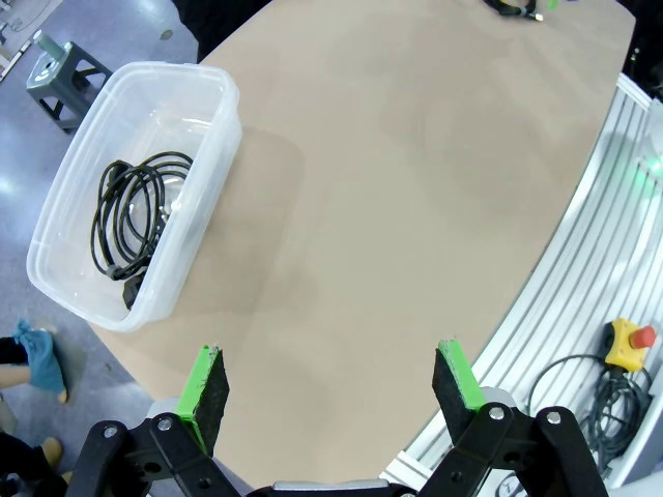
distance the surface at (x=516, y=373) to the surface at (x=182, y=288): 53.5 centimetres
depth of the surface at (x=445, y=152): 48.7 centimetres
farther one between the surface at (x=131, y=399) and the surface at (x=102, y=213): the surface at (x=131, y=399)
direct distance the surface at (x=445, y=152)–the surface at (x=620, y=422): 60.6 centimetres
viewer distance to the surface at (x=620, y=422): 50.9 centimetres
